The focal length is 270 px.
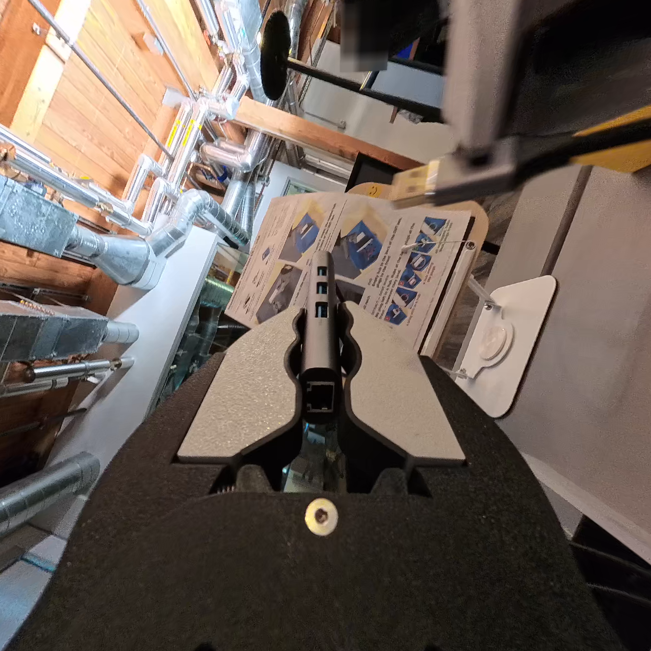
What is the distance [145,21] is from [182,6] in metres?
0.358

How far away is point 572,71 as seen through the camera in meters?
0.091

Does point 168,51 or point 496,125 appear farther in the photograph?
point 168,51

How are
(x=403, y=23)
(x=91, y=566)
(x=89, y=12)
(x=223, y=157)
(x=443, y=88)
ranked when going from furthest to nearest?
(x=223, y=157) → (x=89, y=12) → (x=443, y=88) → (x=403, y=23) → (x=91, y=566)

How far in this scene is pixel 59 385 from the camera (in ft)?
7.473

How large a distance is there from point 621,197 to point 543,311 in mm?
159

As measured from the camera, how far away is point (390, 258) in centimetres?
42.6

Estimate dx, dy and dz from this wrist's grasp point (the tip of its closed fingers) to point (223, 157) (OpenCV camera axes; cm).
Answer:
(-112.6, -185.2, 288.7)

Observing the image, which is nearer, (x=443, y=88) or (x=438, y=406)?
(x=438, y=406)

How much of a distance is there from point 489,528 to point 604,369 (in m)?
0.343

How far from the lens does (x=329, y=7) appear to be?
433.7cm

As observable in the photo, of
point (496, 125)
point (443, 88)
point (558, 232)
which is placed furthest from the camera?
point (443, 88)

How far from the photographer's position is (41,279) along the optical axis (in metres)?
2.346

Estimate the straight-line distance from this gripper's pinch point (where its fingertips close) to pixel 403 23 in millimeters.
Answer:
165

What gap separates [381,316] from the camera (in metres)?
0.417

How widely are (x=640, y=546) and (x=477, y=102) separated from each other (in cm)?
20.8

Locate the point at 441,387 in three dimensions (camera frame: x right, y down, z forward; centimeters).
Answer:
(3.5, 1.9, 8.2)

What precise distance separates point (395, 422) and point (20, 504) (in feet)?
10.895

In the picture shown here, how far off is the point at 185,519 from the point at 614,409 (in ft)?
1.199

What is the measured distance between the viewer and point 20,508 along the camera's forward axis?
2.050 meters

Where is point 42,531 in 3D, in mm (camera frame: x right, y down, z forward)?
(-2653, 1937, 2564)

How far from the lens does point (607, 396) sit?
0.267 meters

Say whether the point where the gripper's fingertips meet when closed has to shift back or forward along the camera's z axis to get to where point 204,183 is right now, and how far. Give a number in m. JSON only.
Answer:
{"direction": "forward", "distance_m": 3.609}

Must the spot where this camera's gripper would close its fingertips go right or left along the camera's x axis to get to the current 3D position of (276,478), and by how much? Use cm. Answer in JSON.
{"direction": "left", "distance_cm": 2.6}

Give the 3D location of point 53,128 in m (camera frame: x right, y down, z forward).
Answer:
(-2.032, -1.472, 2.042)

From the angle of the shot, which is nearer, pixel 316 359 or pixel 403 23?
pixel 316 359

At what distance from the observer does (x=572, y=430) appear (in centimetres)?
28.8
